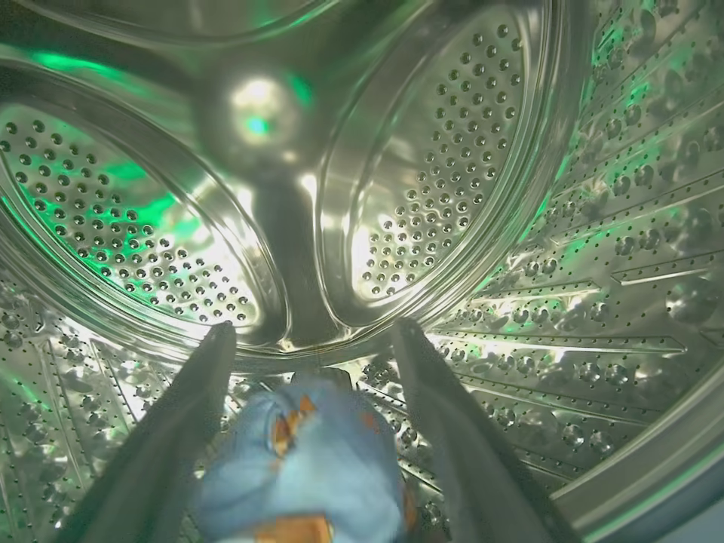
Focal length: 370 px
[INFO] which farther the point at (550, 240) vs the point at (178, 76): The point at (550, 240).
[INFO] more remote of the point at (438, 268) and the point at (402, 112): The point at (438, 268).
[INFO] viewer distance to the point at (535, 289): 13 in.
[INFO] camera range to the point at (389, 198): 14 in.
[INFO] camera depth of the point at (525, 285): 13 in.
